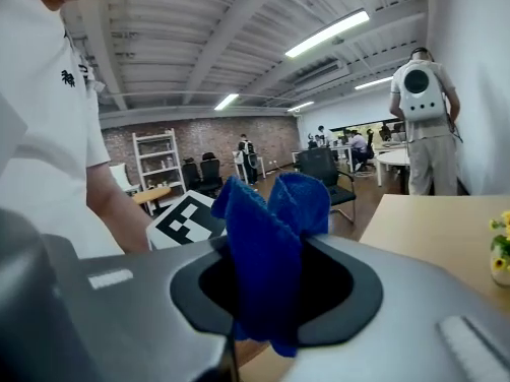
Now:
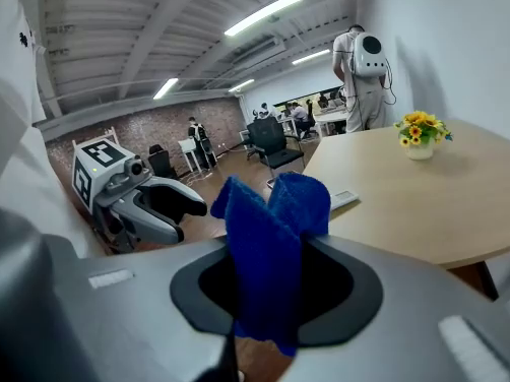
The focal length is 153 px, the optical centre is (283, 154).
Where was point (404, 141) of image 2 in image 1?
[498, 261]
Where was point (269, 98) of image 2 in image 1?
[328, 121]
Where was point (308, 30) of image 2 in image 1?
[374, 54]
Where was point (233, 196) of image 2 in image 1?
on the gripper
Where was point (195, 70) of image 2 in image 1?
[257, 87]
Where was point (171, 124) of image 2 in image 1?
[228, 134]
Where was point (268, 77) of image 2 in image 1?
[329, 100]
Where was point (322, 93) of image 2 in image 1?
[385, 123]
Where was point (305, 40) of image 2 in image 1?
[370, 64]
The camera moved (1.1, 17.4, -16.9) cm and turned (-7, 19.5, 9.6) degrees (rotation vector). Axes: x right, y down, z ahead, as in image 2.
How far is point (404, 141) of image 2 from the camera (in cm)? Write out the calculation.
In image 1: (498, 261)
Lens distortion: too large to triangulate
Depth by eye ≈ 44.5 cm
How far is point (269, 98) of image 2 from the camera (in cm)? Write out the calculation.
In image 1: (328, 121)
Lens distortion: small
Corrected for the turn = (328, 121) rotated by (7, -19.5, -9.6) degrees = (268, 99)
Shift in x = 268 - 269 = -1 px, too small to triangulate
Depth by eye ≈ 507.3 cm
